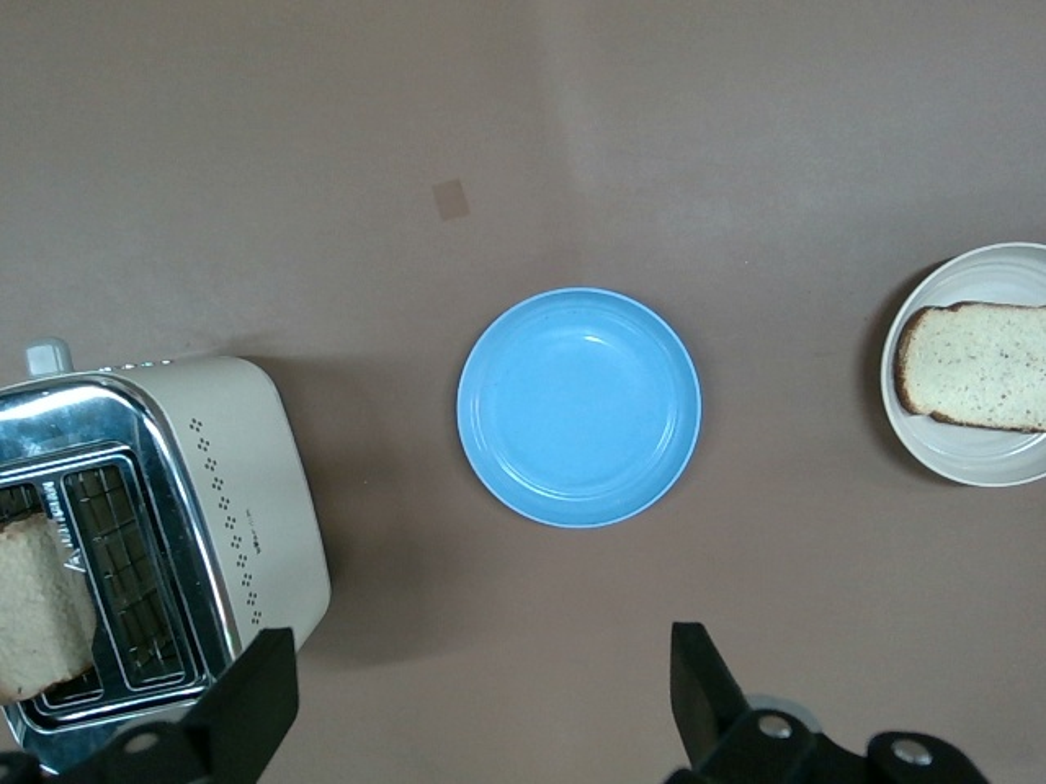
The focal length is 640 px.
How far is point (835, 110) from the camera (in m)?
0.507
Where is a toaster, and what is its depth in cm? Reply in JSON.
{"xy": [160, 466], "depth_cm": 36.7}
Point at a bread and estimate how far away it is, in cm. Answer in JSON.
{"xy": [971, 358], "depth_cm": 51.2}
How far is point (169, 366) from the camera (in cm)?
43.7
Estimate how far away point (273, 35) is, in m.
0.507
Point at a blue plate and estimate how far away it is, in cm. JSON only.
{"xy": [579, 392], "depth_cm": 53.1}
